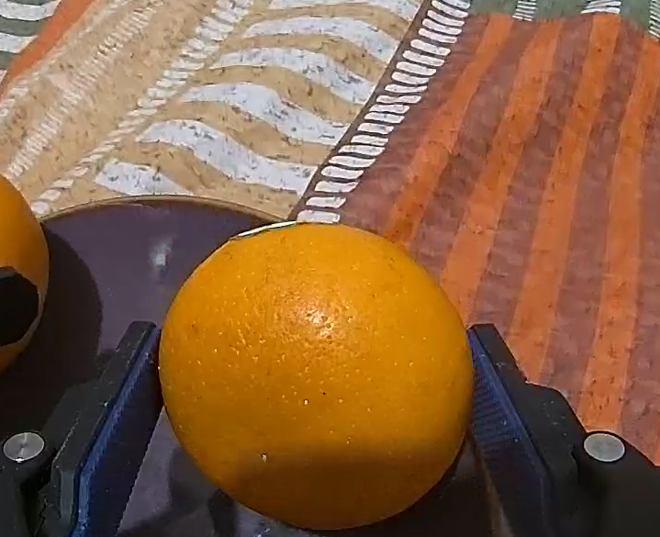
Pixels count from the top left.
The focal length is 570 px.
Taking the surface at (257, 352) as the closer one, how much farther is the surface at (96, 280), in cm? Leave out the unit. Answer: 6.1
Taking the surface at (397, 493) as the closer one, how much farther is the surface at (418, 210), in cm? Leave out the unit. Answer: 7.4
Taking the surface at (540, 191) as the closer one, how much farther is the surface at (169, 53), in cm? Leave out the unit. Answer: 5.8
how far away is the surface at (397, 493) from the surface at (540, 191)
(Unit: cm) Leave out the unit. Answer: 11.5
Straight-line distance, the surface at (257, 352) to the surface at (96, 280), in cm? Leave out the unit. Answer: 8.3
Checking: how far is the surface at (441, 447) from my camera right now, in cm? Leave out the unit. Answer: 10.0
